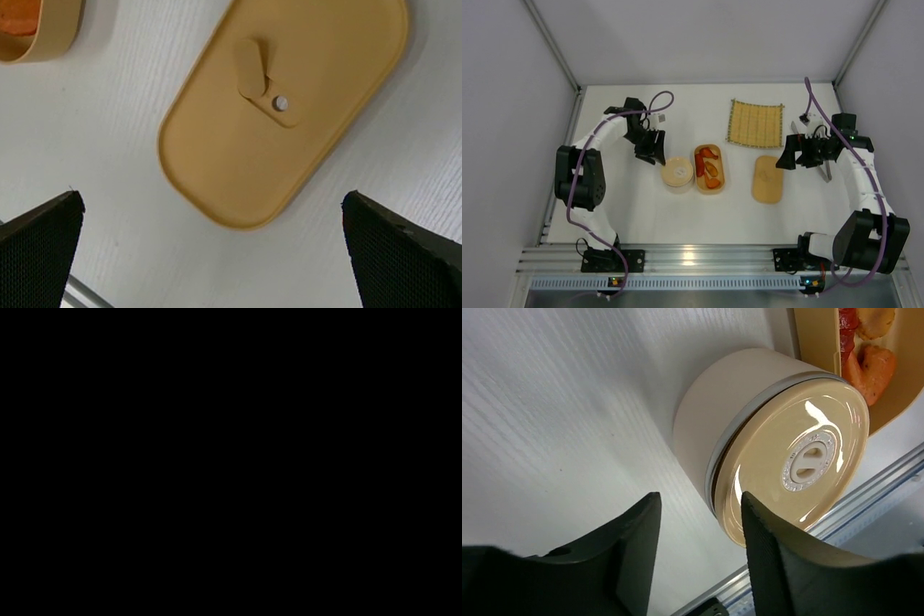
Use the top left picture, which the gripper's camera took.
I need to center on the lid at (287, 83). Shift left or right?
Right

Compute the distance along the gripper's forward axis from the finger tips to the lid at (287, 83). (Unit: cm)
11.6 centimeters

